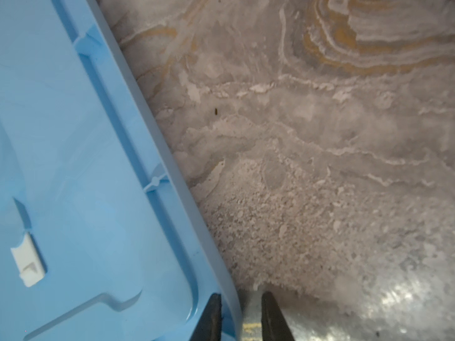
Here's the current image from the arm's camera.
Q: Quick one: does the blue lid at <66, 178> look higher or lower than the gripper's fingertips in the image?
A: The blue lid at <66, 178> is higher in the image.
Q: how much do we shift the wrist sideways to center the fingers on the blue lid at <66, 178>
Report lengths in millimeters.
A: For the blue lid at <66, 178>: 95mm to the left.
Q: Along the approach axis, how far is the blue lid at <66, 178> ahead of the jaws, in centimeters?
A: 4.5cm or so.
